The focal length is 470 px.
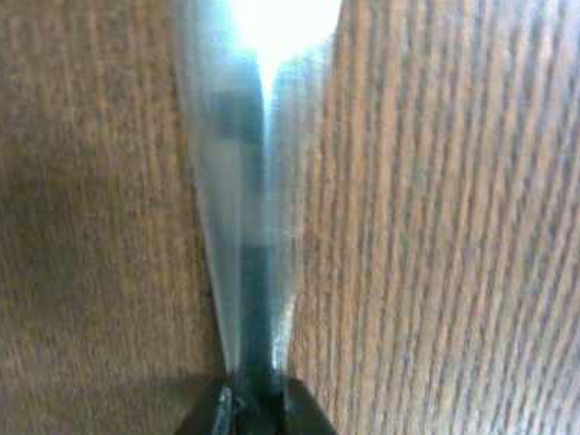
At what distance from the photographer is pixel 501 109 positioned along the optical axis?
81 mm

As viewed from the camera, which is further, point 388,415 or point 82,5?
point 388,415

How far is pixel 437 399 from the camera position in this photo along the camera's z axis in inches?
3.86

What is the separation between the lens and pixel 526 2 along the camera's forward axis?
3.01 inches

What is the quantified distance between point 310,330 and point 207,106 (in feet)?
0.154

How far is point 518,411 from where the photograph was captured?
0.323ft

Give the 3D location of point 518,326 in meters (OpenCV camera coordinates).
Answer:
(0.044, 0.021, 0.093)

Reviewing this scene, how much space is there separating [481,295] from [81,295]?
78mm

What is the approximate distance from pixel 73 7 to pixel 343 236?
6.1cm

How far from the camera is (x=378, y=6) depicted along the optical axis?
0.250 ft

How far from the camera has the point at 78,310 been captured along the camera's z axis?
0.090m

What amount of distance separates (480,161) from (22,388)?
0.338 ft

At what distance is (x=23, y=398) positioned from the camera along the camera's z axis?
96 mm

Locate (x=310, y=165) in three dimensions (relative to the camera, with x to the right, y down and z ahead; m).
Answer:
(0.003, -0.009, 0.083)

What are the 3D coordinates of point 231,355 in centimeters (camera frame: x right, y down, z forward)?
(-1.2, 2.8, 9.2)

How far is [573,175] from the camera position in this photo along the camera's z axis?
8.5cm

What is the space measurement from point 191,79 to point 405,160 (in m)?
0.039

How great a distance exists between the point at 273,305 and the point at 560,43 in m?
0.066

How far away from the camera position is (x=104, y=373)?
0.095 m
